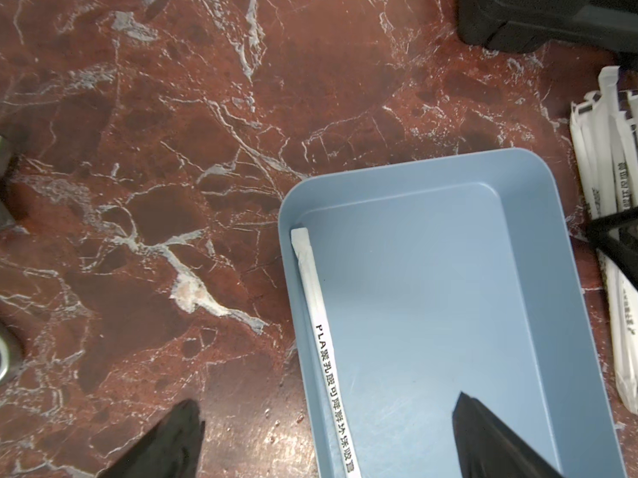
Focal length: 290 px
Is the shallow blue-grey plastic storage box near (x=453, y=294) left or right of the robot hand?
Right
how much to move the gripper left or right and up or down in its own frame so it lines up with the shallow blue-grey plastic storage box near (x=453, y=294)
9.2 centimetres to the right / 3.6 centimetres down
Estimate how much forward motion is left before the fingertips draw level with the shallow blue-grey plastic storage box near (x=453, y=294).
11.2 centimetres
